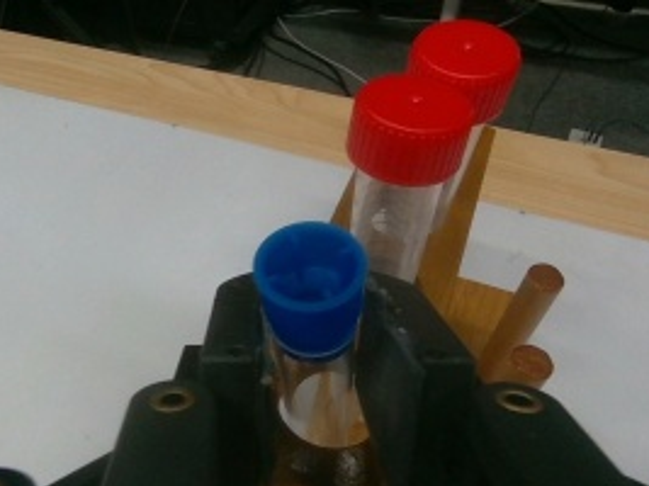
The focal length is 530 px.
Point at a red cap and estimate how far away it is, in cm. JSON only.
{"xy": [465, 54], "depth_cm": 10.1}
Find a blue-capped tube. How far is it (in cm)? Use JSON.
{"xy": [309, 258], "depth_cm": 7.2}
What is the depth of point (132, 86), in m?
0.390
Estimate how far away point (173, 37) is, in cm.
144.5
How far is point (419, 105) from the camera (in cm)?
9.0
